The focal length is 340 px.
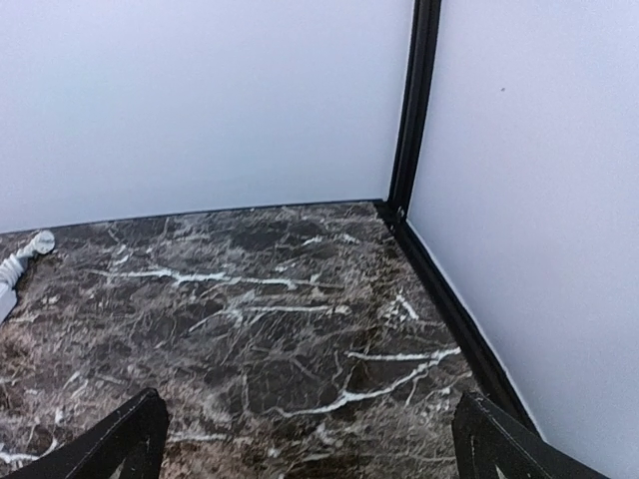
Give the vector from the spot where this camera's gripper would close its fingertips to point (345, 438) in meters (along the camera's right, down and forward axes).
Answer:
(0.028, 0.105, 0.146)

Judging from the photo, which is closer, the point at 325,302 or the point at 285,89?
the point at 325,302

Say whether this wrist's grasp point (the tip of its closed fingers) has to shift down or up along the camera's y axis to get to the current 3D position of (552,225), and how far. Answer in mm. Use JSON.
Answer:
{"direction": "up", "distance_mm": 66}

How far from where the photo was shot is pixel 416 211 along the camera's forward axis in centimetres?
54.2

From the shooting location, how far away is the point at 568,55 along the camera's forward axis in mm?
212

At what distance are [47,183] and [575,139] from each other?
69.4 centimetres

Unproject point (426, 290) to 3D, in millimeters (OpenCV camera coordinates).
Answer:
(136, 59, 381)

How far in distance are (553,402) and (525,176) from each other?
0.229m

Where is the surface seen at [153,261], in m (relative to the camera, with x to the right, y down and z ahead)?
(-0.199, 0.027, 0.403)

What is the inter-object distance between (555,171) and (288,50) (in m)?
0.359

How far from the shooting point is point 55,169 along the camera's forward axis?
432 mm

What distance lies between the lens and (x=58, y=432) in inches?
8.26

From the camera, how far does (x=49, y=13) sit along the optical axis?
0.985 ft

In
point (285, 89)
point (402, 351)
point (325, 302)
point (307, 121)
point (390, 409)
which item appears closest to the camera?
point (390, 409)

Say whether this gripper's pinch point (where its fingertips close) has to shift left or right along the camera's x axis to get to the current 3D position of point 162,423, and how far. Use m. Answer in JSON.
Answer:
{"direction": "left", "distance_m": 0.047}

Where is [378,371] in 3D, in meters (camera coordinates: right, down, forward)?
(0.062, 0.120, 0.293)

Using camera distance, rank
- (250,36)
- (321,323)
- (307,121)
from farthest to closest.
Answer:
1. (307,121)
2. (250,36)
3. (321,323)

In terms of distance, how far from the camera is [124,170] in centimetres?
46.4

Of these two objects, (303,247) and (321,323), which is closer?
(321,323)

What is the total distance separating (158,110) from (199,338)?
1.047 ft

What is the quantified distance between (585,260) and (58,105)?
0.658 meters

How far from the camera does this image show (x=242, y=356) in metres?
0.300

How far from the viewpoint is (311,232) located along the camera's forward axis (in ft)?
1.530

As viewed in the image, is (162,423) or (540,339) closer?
(162,423)

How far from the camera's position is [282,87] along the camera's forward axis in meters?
0.446

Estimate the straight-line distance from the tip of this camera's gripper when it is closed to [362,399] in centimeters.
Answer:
20.0

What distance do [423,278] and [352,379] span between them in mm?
172
